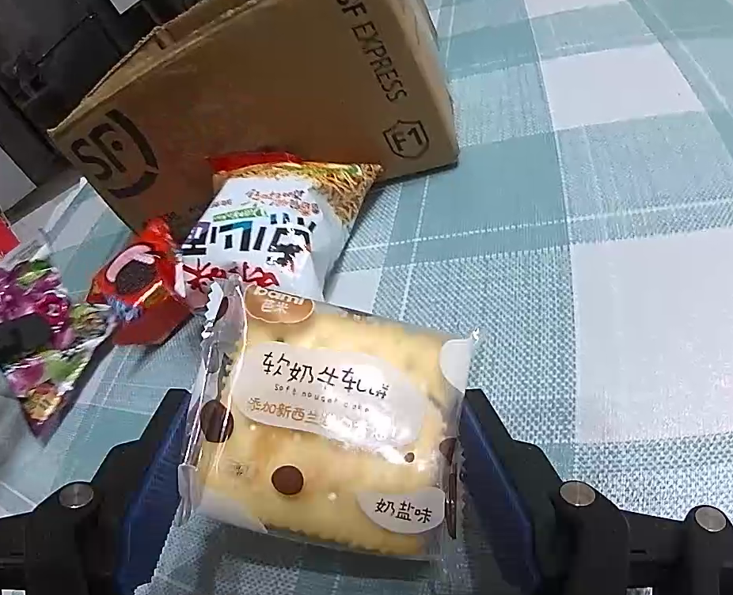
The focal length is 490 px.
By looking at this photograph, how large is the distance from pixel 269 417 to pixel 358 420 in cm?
2.1

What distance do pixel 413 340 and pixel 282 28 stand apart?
0.15 m

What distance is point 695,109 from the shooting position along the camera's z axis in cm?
19.3

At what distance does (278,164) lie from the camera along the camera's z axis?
21.9cm

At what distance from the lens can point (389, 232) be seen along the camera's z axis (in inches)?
9.09

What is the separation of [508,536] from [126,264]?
0.696 ft

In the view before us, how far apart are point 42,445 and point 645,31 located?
18.67 inches

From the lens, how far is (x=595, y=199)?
0.621ft

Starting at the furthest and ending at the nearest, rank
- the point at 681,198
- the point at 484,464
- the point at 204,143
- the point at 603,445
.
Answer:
the point at 204,143
the point at 681,198
the point at 603,445
the point at 484,464

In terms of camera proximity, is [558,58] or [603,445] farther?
[558,58]

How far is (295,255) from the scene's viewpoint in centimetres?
18.7

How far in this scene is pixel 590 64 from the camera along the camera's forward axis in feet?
0.83

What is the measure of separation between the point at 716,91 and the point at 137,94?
30.9 cm

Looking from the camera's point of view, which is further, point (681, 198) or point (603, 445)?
point (681, 198)

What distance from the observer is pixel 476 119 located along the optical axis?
0.26m

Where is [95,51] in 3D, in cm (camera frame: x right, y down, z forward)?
(-130.1, -119.8, 187.2)

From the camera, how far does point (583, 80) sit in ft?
0.80

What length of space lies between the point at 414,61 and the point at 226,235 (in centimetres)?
11.1

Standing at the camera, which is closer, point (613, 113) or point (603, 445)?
point (603, 445)

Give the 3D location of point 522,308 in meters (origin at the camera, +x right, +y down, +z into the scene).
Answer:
(0.058, 0.004, 0.174)

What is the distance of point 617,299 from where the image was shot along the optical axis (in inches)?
6.21

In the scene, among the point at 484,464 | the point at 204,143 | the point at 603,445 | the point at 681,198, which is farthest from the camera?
the point at 204,143

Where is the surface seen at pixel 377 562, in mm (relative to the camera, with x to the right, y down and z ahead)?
(5, 83, 136)
